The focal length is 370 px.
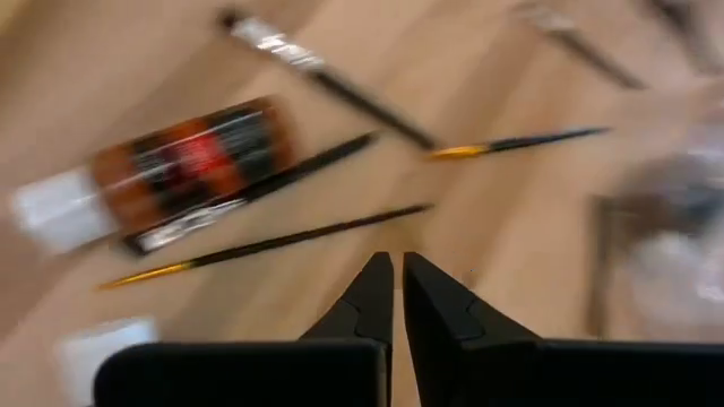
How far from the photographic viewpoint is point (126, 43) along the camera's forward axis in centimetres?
15.9

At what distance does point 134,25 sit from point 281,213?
0.105m

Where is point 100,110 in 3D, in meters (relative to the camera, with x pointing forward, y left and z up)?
(0.153, 0.112, 0.041)

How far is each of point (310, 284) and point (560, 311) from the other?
181 millimetres

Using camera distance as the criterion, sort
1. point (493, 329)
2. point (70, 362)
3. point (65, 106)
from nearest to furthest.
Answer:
point (493, 329), point (70, 362), point (65, 106)

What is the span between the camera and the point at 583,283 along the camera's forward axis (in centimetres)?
26.5

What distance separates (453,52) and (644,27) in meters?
0.219

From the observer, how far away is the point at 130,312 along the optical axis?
0.501ft

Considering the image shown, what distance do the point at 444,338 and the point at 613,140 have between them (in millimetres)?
299

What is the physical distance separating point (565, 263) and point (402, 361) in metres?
0.142

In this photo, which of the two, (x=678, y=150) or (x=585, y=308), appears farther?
(x=678, y=150)

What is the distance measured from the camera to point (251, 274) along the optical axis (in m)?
0.173

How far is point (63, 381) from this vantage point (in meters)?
0.142

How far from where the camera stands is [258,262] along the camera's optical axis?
6.89 inches

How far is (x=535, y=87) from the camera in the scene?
0.853 feet

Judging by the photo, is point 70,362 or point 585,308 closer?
point 70,362

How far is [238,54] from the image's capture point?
7.01 inches

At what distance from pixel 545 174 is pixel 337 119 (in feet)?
0.514

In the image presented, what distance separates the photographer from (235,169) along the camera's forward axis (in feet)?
0.477

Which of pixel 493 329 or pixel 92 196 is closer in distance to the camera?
pixel 493 329

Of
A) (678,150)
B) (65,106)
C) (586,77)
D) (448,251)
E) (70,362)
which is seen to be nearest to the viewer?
(70,362)

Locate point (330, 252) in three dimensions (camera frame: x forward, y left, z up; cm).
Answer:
(19.0, 1.7, -2.4)

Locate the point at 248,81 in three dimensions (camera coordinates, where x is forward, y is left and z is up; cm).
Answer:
(17.9, 5.7, 6.1)
